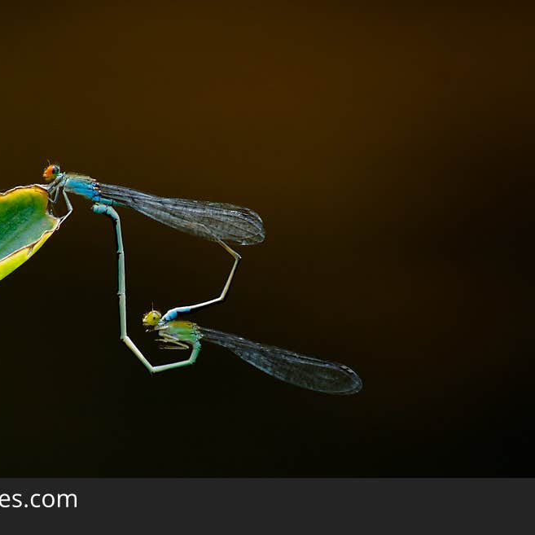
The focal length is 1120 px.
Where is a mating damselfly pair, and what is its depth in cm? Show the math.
Location: (208, 230)
Edge pixels: (52, 164), (350, 393)
Size in pixels = √((350 − 52)² + (393 − 164)²) = 376 px
Physical size ≈ 3.6 cm
Distance = focal length × physical size / size in pixels = 1120 × 3.6 / 376 = 10.7 cm
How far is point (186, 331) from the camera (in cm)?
10.3
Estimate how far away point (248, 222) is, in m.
0.108
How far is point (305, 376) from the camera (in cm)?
11.7
